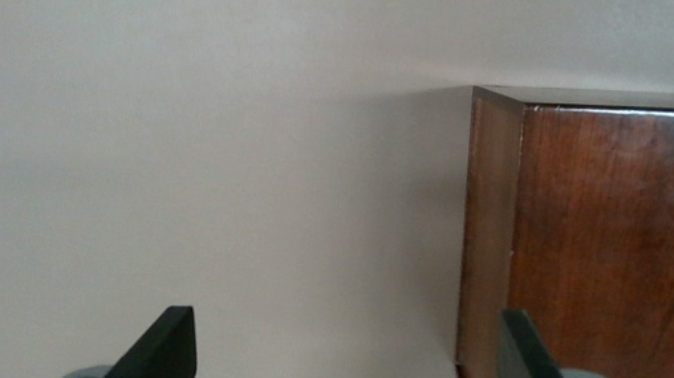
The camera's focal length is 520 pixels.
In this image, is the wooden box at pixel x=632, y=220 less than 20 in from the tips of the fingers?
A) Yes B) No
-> A
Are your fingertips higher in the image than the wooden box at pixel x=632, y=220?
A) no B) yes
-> A
